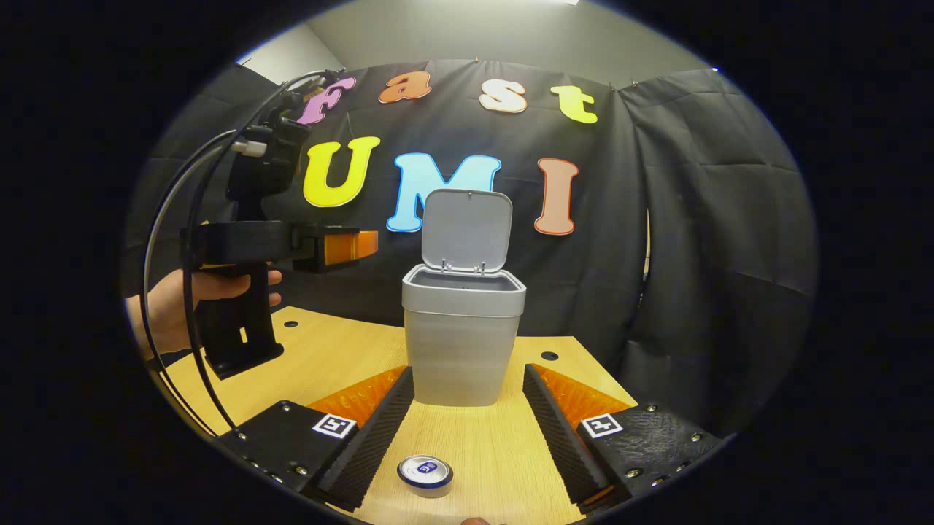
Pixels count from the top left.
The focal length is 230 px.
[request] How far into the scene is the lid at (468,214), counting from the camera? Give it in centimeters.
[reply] about 48.2 centimeters
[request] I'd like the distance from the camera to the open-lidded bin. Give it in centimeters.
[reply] about 32.5 centimeters
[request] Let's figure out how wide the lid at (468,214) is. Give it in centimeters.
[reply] about 19.0 centimeters
